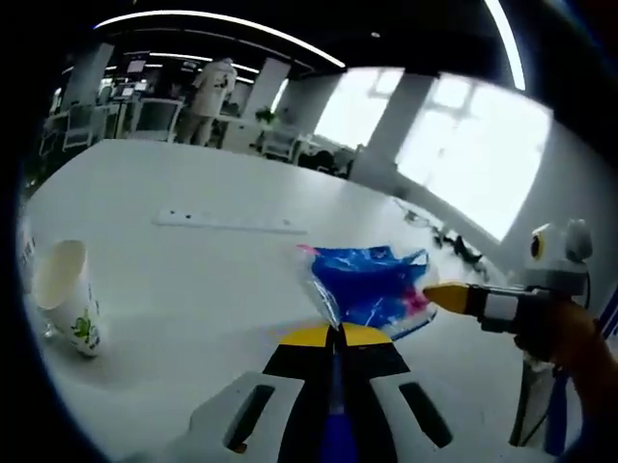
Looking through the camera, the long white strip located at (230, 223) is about 0.330 meters away.
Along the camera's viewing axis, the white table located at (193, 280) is 0.200 meters out.
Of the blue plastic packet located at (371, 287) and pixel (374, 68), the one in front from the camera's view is the blue plastic packet located at (371, 287).
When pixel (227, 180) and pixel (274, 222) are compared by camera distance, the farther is pixel (227, 180).
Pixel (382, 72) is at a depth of 2.604 meters.
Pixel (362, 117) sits 2.981 meters from the camera.
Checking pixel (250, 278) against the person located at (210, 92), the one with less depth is pixel (250, 278).
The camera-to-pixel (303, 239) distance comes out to 0.391 meters.
